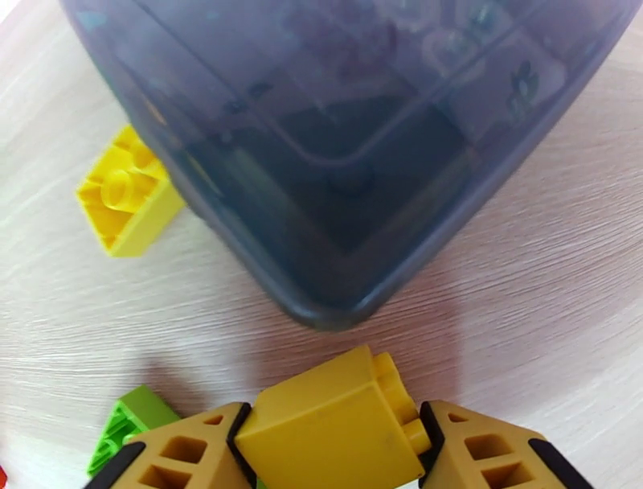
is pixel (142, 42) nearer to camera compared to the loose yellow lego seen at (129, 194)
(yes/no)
Yes
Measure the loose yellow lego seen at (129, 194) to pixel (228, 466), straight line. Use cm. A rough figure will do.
Approximately 8 centimeters
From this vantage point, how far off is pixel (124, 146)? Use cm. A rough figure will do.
Approximately 9 centimeters
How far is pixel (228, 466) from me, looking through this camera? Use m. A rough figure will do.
Approximately 0.06 meters
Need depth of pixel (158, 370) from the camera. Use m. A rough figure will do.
Approximately 0.11 meters
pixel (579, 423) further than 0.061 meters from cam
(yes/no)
Yes
